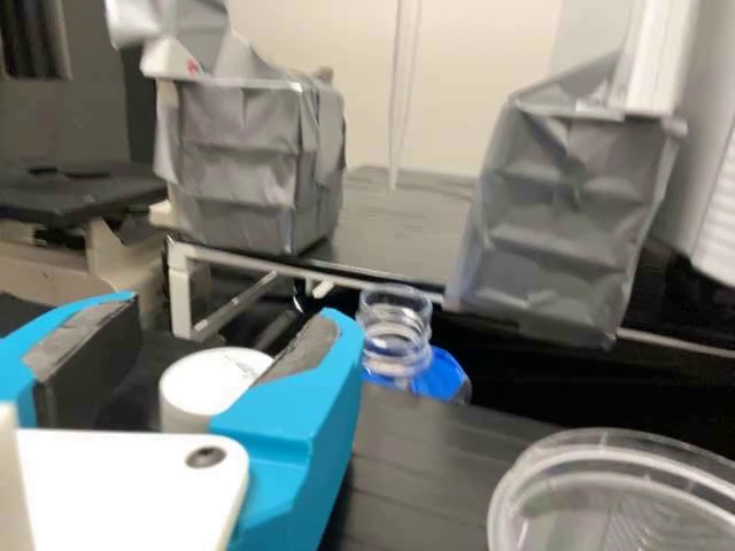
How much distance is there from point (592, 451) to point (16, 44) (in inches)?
17.82

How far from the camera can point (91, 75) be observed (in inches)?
41.26

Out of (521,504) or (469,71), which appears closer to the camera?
(521,504)

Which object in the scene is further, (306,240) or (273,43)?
(273,43)

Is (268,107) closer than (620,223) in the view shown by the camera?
No

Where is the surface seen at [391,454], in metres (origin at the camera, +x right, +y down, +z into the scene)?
(0.008, 0.062, 0.176)

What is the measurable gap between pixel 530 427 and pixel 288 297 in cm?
48.0

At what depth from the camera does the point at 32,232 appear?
436 millimetres

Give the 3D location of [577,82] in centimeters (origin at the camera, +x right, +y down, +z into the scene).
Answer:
(12.6, -11.7, 30.4)

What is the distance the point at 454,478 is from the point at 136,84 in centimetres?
120.7

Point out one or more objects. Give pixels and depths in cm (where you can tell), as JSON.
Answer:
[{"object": "cap", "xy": [216, 389]}, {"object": "bottle", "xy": [396, 333], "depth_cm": 23.3}]

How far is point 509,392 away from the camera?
19.61 inches

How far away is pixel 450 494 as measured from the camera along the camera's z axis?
16.1 cm

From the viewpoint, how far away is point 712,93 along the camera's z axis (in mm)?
262

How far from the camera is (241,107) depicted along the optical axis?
0.321 m

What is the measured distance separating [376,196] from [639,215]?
1.182 ft

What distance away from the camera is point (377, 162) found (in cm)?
97.2

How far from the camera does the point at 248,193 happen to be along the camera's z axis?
1.103 ft
